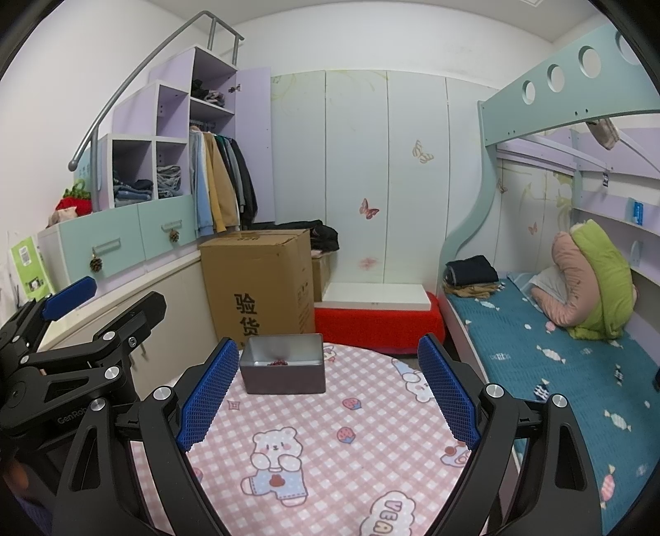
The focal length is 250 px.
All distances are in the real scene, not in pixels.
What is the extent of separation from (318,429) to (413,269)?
149.7cm

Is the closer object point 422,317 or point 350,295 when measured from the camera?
point 422,317

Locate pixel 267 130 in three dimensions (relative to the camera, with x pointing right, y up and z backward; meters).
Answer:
(-0.389, 0.950, -1.466)

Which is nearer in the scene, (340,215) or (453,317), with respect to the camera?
(453,317)

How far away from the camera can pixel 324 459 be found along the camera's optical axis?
0.284 meters

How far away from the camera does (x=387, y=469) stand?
0.260m

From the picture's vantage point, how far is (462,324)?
1.143 m

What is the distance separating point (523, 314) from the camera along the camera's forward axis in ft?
3.573

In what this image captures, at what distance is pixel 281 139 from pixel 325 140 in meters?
0.303

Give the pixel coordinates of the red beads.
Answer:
(279, 362)

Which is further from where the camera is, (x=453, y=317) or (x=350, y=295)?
(x=350, y=295)

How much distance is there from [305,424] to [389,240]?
1.451 metres

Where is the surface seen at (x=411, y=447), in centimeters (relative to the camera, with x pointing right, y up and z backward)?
(12.3, -24.9, -28.8)

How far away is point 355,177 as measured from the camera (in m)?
1.549

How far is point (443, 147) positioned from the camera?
136.7 centimetres

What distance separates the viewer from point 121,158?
0.832 meters

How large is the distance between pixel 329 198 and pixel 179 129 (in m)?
1.036

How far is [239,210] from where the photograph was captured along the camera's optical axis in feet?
4.602
